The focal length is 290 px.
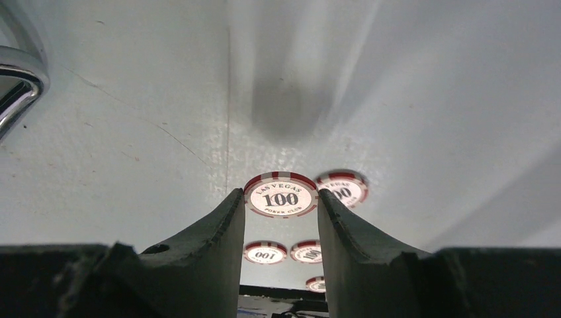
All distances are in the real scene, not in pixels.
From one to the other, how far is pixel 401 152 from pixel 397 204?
0.180ft

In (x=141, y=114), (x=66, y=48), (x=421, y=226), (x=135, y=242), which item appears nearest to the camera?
(x=66, y=48)

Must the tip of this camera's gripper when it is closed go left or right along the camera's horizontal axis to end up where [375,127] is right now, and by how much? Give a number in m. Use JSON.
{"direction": "right", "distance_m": 0.050}

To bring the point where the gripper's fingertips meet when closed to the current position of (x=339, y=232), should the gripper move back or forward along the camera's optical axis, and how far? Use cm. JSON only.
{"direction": "back", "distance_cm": 6.3}

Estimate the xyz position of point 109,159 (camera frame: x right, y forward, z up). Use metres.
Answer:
(-0.105, 0.171, 0.000)

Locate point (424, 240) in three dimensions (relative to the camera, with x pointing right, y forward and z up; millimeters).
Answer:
(122, 245, -70)

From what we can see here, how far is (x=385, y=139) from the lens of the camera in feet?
0.519

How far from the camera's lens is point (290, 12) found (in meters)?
0.109

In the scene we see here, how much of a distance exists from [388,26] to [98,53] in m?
0.123

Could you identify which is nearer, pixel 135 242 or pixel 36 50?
pixel 36 50

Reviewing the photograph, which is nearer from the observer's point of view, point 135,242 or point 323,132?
point 323,132

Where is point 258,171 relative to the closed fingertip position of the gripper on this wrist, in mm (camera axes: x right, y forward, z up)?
(-14, 29, 11)

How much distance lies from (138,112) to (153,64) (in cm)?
3.1

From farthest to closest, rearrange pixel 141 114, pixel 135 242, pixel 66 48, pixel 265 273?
pixel 265 273 > pixel 135 242 > pixel 141 114 > pixel 66 48

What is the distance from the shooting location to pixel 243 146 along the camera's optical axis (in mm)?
162

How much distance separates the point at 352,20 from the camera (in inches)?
4.38

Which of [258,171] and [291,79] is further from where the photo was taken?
[258,171]

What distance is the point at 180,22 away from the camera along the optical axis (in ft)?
0.368

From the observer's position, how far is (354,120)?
0.486 feet

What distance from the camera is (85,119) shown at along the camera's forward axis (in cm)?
14.8

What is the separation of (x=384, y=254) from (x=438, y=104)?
10.4cm

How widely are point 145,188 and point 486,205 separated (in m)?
0.241

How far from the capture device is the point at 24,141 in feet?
0.524

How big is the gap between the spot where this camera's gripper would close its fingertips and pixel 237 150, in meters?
0.038

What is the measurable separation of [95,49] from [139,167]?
7.7 centimetres

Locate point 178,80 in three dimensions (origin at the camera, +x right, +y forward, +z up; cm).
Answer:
(-4.8, 13.1, 3.6)

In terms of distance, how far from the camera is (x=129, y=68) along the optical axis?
0.127 meters
